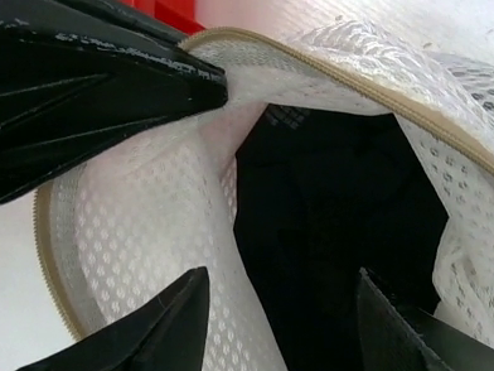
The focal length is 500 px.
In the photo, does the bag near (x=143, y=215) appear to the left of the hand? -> Yep.
